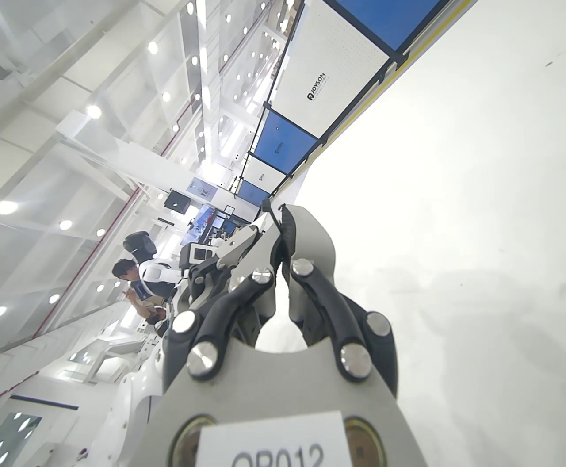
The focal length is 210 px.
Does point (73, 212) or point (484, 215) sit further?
point (73, 212)

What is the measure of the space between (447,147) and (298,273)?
22.7cm

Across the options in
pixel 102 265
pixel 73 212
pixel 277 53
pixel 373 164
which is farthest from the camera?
pixel 277 53

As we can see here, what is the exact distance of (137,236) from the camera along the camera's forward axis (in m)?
1.570

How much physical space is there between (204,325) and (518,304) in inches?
6.52

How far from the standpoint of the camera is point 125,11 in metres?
3.671

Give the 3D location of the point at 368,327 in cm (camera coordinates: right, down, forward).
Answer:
(2.8, 3.7, 6.9)

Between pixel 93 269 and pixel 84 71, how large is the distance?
4.457 m

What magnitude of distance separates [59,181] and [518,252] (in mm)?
6128

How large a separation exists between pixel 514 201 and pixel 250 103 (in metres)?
6.929

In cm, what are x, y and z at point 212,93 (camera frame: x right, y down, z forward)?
(-205.3, -355.6, 547.4)

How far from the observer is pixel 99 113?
12.915 feet

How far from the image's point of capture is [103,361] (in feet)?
15.483

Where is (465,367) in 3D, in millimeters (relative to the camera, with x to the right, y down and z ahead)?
(108, 88, 120)

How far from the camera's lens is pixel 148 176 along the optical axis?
432.6 cm

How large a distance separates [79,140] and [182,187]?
187.4cm

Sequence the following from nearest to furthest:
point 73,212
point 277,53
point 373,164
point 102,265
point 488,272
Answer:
point 488,272 → point 373,164 → point 73,212 → point 102,265 → point 277,53

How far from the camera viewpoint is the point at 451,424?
11.3cm

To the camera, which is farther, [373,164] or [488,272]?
[373,164]

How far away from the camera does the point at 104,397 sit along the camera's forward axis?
4411 millimetres

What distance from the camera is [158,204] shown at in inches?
224.10

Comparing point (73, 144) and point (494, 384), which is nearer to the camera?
point (494, 384)

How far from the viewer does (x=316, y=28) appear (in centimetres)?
194.7
